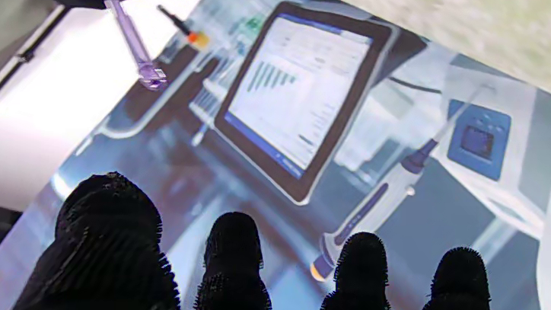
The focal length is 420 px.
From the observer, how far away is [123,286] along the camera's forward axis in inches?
2.87

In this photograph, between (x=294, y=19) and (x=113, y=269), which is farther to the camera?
(x=294, y=19)

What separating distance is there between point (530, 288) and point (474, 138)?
8.67 inches

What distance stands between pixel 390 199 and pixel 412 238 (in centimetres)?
7.2

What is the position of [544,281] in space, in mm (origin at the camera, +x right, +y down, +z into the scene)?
(314, 147, 442)

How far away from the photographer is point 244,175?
0.822 meters

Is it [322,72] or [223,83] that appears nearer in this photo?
[322,72]

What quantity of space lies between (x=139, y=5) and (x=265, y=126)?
2.885 feet

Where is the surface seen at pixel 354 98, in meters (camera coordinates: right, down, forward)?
(0.144, -0.101, 0.749)

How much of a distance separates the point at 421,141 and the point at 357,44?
0.270 m

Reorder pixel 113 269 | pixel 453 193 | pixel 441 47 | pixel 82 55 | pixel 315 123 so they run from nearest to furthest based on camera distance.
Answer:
pixel 113 269 < pixel 453 193 < pixel 441 47 < pixel 315 123 < pixel 82 55

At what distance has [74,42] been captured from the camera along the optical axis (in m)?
1.360

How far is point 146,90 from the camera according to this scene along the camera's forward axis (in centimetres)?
117.1

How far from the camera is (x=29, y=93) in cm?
137.6

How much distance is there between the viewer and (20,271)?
1094 millimetres

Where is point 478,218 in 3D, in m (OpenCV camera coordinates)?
(0.269, 0.084, 0.519)

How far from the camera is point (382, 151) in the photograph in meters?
0.658

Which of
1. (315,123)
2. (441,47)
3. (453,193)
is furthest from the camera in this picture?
(315,123)

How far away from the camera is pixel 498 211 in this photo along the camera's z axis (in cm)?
50.7

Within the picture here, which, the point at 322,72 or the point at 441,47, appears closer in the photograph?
the point at 441,47

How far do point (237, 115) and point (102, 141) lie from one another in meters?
0.438

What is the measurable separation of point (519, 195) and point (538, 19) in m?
0.228

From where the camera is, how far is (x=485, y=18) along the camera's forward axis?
1.484 feet
